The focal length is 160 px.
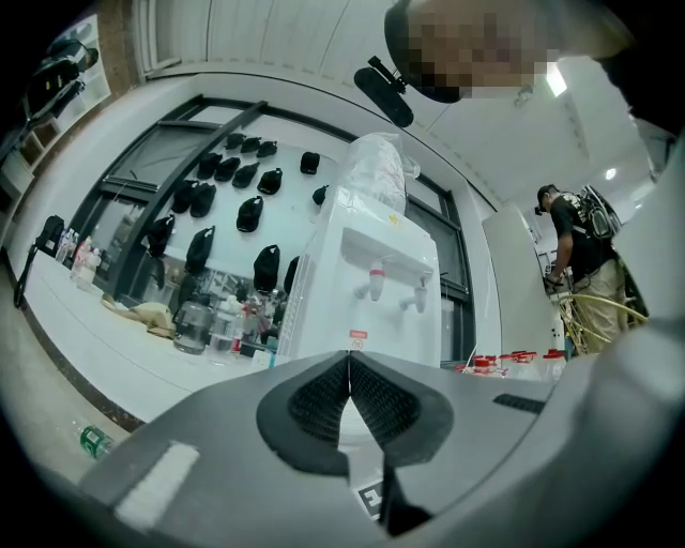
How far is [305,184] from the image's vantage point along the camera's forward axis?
110.4cm

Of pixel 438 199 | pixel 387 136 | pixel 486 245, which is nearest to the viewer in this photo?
pixel 387 136

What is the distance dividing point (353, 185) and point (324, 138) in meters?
1.556

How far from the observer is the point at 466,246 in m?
1.525

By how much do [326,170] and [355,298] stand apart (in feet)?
4.345

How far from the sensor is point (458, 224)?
1.666 m

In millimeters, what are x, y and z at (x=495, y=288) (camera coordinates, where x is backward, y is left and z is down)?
(-1135, -1349, 149)

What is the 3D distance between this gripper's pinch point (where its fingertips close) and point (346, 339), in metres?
0.141

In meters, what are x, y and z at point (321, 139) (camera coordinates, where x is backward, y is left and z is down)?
(-1.383, 0.236, -1.366)

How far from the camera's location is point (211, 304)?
50.6 cm

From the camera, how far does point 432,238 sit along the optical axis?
141.6 cm

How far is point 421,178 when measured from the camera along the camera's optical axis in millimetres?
1812

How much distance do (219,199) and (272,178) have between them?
373 mm

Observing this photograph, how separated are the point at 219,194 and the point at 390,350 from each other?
1.242 m

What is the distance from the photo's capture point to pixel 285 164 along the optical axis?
1096 millimetres

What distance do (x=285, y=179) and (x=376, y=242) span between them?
1.107 meters

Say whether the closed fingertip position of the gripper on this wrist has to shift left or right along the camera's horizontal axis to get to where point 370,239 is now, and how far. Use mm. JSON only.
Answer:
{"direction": "right", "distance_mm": 39}

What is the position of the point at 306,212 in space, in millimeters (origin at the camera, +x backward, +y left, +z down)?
(-1033, 254, -400)

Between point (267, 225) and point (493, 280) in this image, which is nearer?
point (267, 225)

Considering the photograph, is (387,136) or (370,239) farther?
(387,136)

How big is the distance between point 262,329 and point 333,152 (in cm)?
162.8

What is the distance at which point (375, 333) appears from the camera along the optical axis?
26.8 centimetres

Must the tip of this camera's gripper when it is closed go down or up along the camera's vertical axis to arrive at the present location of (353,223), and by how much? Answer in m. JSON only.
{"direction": "up", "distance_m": 0.138}

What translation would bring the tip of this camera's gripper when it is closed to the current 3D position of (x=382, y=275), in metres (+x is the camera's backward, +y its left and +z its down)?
(-0.137, -0.051, -0.048)

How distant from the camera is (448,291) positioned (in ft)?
4.141

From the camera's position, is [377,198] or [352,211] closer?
[352,211]

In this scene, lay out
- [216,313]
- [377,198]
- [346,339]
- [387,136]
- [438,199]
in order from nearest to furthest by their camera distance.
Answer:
[346,339] → [377,198] → [216,313] → [387,136] → [438,199]
